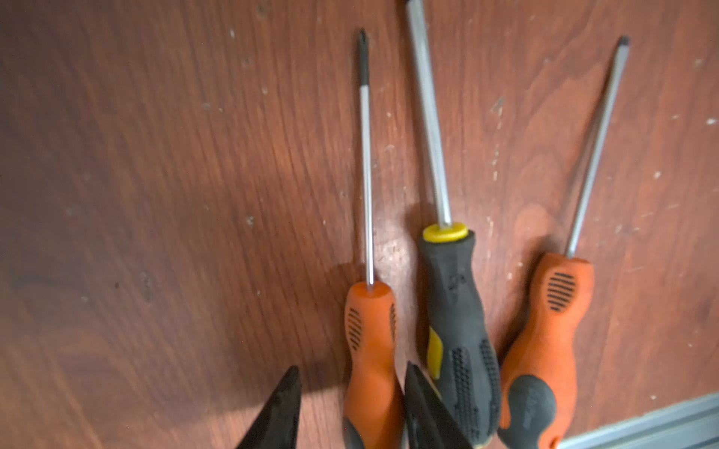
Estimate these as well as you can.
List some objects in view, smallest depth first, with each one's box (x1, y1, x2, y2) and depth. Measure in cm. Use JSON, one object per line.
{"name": "orange screwdriver", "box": [343, 30, 404, 449], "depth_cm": 8.6}
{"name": "black yellow screwdriver", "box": [406, 0, 501, 447], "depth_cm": 8.8}
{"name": "orange screwdriver", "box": [497, 36, 629, 449], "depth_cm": 9.9}

